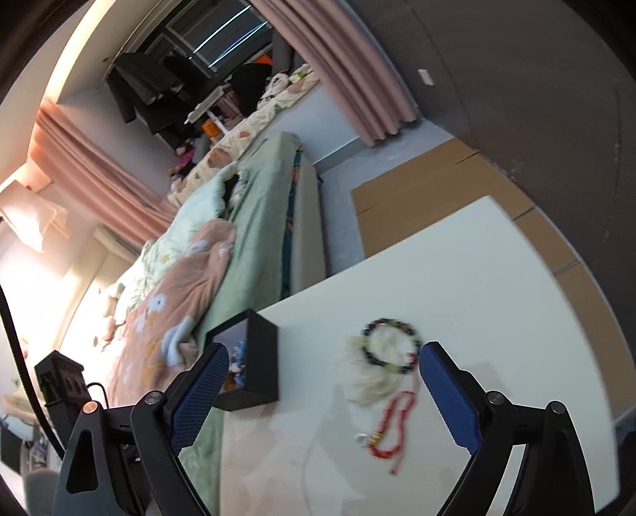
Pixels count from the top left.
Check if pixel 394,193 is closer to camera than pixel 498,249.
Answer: No.
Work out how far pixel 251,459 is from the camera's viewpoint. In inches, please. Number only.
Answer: 9.0
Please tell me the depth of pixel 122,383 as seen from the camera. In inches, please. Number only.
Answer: 19.1
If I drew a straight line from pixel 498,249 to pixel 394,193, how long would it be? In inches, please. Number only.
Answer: 37.8
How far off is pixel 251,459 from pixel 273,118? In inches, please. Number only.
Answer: 66.3
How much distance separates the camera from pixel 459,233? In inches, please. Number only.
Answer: 10.0
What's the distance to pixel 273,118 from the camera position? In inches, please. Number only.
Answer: 56.8
